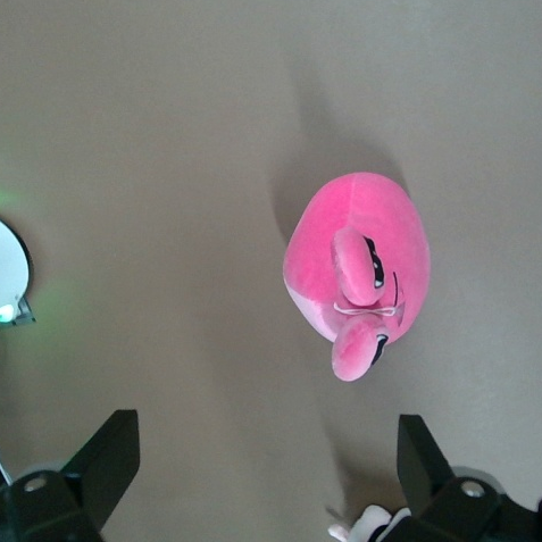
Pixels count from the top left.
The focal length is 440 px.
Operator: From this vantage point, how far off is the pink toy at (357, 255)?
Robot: Approximately 0.333 m.
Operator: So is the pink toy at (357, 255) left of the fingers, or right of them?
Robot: Should be right.
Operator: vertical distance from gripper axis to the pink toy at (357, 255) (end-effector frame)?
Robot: Go 0.062 m up.
